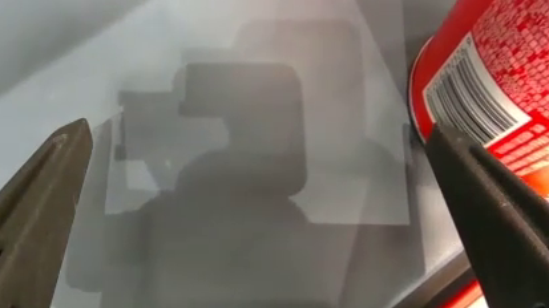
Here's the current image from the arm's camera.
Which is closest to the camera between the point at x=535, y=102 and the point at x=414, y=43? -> the point at x=535, y=102
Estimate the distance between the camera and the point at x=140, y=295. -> 132mm
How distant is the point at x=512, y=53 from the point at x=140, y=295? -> 118mm
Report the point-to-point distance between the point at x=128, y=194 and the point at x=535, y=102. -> 116mm
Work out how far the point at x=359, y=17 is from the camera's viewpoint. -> 162mm
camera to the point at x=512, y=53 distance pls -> 99mm
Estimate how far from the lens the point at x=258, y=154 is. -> 146mm
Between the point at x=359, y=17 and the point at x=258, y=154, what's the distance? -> 63mm
